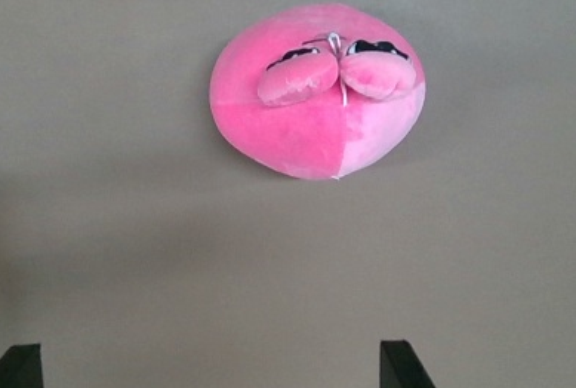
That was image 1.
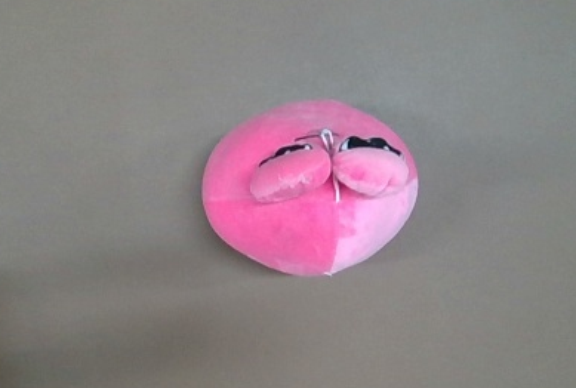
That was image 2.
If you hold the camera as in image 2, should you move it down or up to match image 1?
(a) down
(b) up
(a)
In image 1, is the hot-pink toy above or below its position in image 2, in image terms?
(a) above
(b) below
(a)
